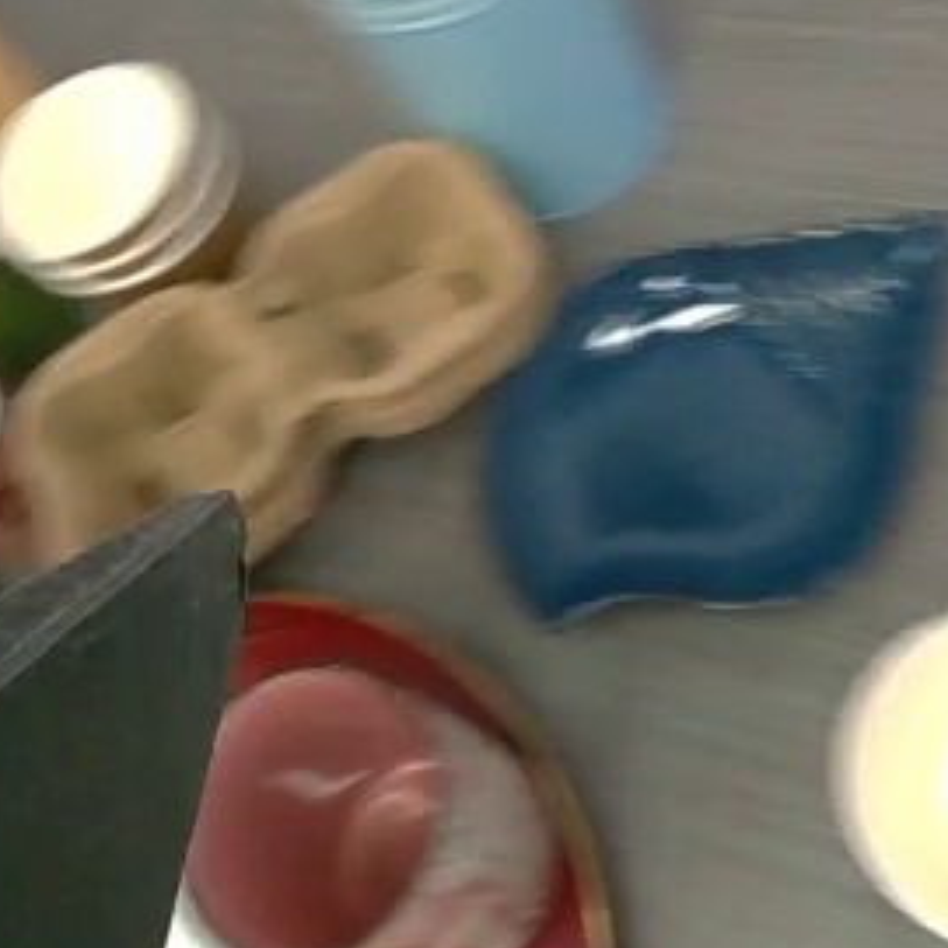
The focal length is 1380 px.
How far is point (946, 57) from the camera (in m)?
0.586
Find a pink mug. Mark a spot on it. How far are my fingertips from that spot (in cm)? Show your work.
Where the fingertips would meet: at (598, 541), depth: about 14.9 cm
Pink mug: at (376, 848), depth: about 49.6 cm
Forward = object depth - fingertip depth = 49.6 - 14.9 = 34.7 cm
Right of the fingertips: about -8.7 cm
Down from the fingertips: about 15.3 cm
Straight-line distance = sqrt(forward^2 + right^2 + down^2) = sqrt(34.7^2 + (-8.7)^2 + 15.3^2) = 38.9 cm
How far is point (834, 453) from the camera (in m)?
0.504
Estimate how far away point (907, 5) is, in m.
0.603
